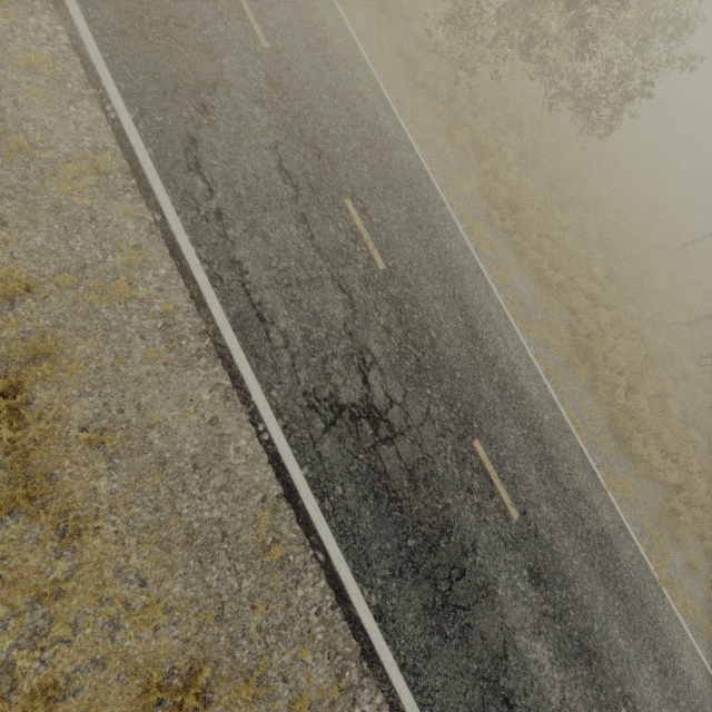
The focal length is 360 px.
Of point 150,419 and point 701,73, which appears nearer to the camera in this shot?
point 150,419

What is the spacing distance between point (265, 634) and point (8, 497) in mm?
3411

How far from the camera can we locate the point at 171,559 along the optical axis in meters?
4.48

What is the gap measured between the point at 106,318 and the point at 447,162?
1042 cm

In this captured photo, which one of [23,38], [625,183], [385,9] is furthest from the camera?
[625,183]

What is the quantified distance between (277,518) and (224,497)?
838mm

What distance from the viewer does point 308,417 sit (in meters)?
5.80

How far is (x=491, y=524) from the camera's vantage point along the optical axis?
685 cm

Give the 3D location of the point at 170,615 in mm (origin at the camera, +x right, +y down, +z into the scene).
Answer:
(-2234, 3133, 4293)

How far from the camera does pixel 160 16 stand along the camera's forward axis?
22.9 ft

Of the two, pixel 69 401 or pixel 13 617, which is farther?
pixel 69 401

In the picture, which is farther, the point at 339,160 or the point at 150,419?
the point at 339,160

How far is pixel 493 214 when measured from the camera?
36.2 feet

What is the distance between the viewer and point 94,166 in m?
5.57

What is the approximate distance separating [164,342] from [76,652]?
145 inches

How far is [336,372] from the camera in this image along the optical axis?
630 cm

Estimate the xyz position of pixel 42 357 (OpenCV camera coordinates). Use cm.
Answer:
(-396, 2, 450)

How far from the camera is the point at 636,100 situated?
28.4 meters

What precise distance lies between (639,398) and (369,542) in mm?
11189

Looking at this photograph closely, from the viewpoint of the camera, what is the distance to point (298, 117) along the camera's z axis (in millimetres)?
7934

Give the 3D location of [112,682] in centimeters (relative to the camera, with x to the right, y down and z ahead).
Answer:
(-264, 355, 387)

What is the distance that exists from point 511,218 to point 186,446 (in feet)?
38.8

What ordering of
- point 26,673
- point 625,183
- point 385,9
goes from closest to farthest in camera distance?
point 26,673
point 385,9
point 625,183
